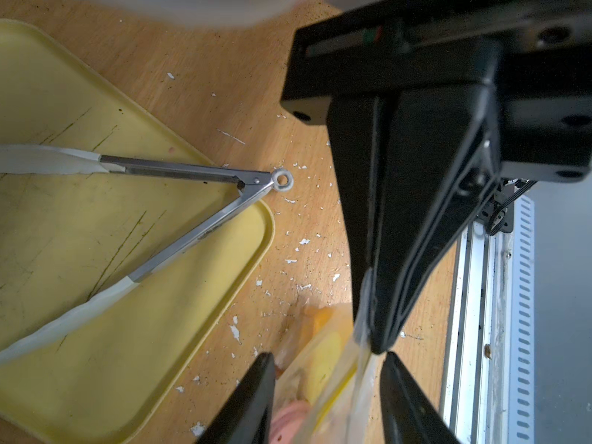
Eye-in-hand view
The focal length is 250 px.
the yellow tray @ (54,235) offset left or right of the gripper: Left 0.218 m.
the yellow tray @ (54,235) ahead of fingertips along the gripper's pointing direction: 0.114 m.
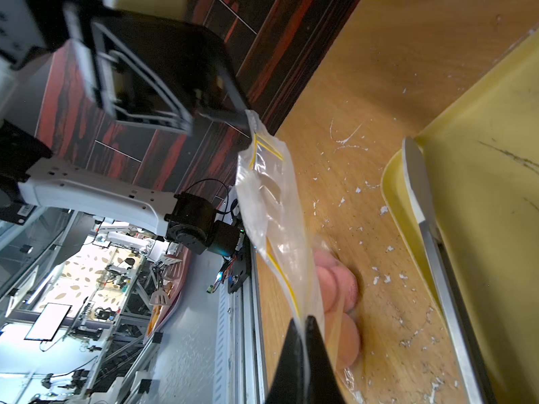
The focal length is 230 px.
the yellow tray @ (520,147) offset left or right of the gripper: Right 0.153 m.
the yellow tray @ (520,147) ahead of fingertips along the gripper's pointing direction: 0.094 m.
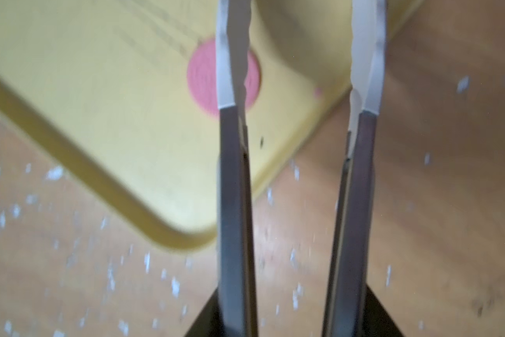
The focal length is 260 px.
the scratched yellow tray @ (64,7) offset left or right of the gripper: Left 0.130 m.
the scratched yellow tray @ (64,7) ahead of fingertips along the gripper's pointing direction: 0.105 m.
